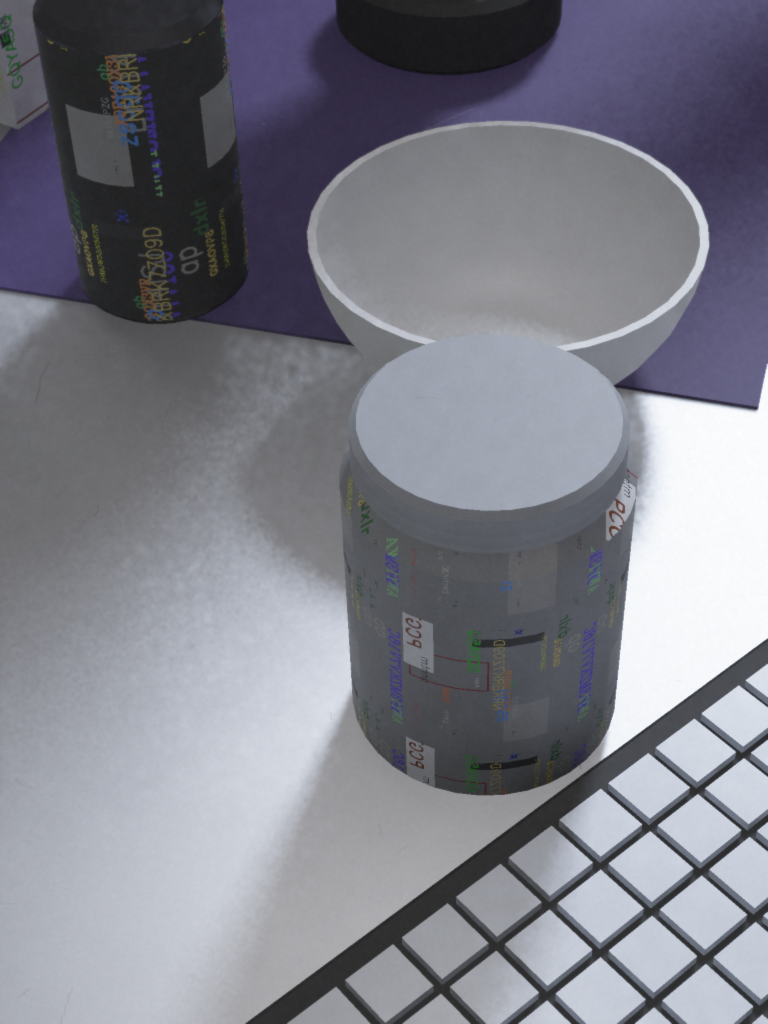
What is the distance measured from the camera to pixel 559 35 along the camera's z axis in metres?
0.821

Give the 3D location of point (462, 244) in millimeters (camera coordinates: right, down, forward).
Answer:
(30, -103, 677)

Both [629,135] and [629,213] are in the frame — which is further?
[629,135]

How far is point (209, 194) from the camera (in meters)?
0.640

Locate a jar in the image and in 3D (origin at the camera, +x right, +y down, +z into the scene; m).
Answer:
[486,560], at (0.026, 0.012, 0.444)

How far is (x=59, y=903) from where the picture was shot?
491mm

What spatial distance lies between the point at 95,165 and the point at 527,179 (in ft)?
0.539

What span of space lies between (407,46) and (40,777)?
40.7cm

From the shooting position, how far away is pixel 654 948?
45.6 cm

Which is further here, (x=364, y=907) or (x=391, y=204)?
(x=391, y=204)

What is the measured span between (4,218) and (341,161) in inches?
5.63

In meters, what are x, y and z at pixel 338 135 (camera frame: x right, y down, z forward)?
(-0.020, -0.163, 0.765)

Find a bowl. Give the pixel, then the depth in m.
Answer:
(509, 243), 0.678 m

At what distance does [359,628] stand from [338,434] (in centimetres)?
15.2

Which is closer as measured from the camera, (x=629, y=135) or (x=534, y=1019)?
(x=534, y=1019)

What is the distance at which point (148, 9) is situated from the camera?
600mm

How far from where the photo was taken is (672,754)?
50.1 cm

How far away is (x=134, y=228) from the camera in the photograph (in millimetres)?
638

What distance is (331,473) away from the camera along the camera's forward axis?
61.4 centimetres
